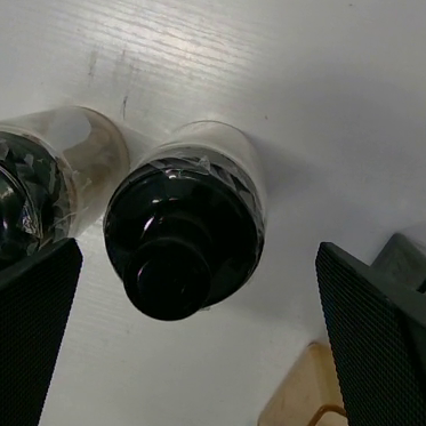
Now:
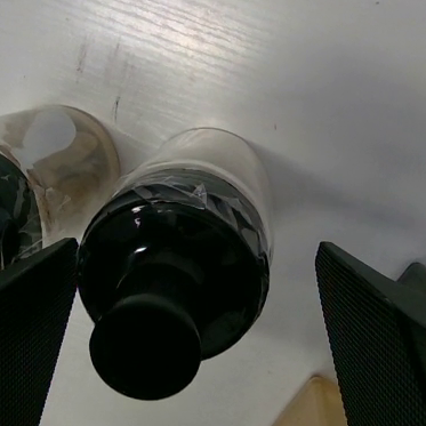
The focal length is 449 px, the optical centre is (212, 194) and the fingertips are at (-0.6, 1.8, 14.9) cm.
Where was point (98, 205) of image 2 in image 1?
[115, 184]
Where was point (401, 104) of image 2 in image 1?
[377, 94]
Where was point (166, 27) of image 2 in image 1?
[166, 34]
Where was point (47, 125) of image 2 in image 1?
[67, 121]
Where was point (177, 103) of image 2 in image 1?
[178, 100]
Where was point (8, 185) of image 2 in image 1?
[43, 167]
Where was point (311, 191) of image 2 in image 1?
[300, 171]
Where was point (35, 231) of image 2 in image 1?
[65, 206]
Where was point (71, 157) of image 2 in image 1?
[88, 149]
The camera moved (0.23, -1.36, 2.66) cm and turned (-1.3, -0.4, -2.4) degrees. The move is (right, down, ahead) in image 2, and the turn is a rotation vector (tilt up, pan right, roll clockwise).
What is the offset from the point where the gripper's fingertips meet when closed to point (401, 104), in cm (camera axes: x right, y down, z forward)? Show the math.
Same point in image 1: (377, 94)
Lens distortion: small, but there's too little parallax to triangulate reliably
Depth by eye ~ 20.6 cm
Right of the camera = (x - centre x) * depth / focal length = (401 - 212) * 20.6 / 449 = 8.7 cm
Down from the camera = (y - centre y) * depth / focal length = (104 - 194) * 20.6 / 449 = -4.1 cm
Offset = (right, down, depth) - fingertips = (8.7, -4.1, 20.6) - (-0.6, 1.8, 14.9) = (9.3, -5.9, 5.7) cm
Between the fingers? no
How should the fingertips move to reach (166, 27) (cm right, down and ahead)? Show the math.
Same point in image 1: (166, 34)
Lens distortion: small
With the camera's turn undone = (166, 34) rotated by (1.3, 0.4, 2.4) degrees = (176, 21)
Shift in x = 176 - 166 = 10 px
Pixels from centre = 176 - 212 = -36 px
Depth = (focal length * move right - pixels from centre * move ahead) / shift = (449 * 0.23 - (-36) * 2.66) / 10 = (103.27 - (-95.76)) / 10 = 199.03 / 10 = 19.9 cm
Right of the camera = (x - centre x) * depth / focal length = (166 - 212) * 19.9 / 449 = -2.0 cm
Down from the camera = (y - centre y) * depth / focal length = (27 - 194) * 19.9 / 449 = -7.4 cm
Offset = (right, down, depth) - fingertips = (-2.0, -7.4, 19.9) - (-0.6, 1.8, 14.9) = (-1.4, -9.2, 5.0) cm
Between the fingers? no
